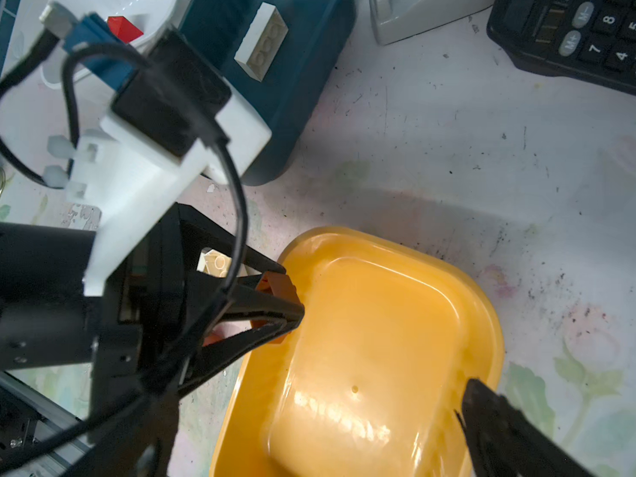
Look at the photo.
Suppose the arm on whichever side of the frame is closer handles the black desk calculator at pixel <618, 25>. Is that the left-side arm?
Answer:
no
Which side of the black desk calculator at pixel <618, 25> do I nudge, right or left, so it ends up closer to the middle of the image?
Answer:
right
